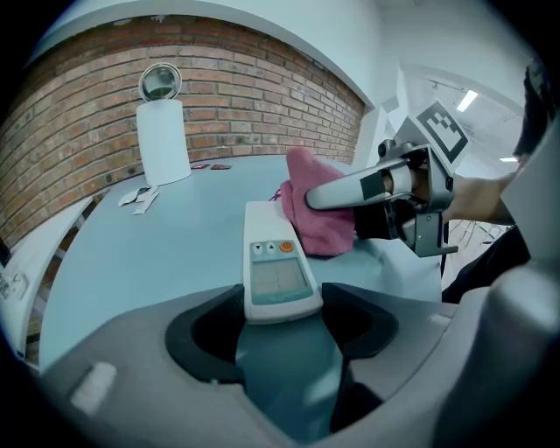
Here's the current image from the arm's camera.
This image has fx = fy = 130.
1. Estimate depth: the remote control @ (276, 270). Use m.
0.100m.
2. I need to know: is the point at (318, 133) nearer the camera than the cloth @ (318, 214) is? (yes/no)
No.
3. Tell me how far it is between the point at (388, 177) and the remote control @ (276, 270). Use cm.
13.2cm.
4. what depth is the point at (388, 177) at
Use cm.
10.1cm.
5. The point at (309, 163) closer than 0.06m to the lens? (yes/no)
No.
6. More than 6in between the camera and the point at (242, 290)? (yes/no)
No.
